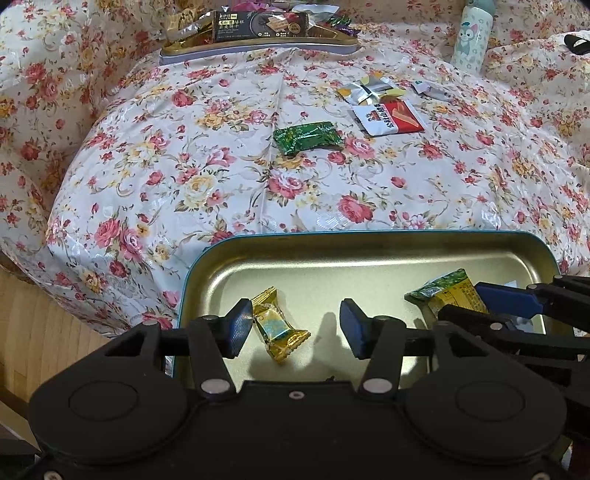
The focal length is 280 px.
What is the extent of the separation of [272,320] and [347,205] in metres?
0.102

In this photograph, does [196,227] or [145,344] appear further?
[196,227]

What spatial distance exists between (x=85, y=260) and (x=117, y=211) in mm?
54

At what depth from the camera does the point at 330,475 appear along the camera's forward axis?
35 mm

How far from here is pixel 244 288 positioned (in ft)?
0.645

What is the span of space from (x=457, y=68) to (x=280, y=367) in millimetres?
566

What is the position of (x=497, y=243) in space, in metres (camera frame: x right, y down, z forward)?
(0.174, 0.002, 0.194)

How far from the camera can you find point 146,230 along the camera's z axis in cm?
18.9

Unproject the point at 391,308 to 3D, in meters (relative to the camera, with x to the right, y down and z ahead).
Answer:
(0.068, 0.049, 0.188)

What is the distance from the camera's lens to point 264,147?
23.6 centimetres

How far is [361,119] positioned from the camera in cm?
25.9

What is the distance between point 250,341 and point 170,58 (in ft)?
1.269

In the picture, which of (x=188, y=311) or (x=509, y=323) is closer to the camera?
(x=509, y=323)

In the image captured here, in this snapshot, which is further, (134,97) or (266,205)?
(134,97)

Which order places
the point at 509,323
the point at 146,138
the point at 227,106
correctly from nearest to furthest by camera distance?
the point at 509,323 → the point at 146,138 → the point at 227,106

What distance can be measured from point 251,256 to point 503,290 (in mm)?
182

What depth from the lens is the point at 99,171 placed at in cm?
21.4

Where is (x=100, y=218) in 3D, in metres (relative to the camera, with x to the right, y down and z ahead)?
(-0.172, -0.019, 0.194)

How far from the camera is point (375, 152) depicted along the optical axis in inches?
9.57

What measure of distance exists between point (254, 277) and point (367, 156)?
14.8 centimetres

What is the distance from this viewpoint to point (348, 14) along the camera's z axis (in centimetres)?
41.7

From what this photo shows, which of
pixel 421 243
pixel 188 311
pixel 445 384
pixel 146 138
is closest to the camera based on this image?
pixel 445 384

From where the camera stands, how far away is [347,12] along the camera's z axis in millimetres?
411
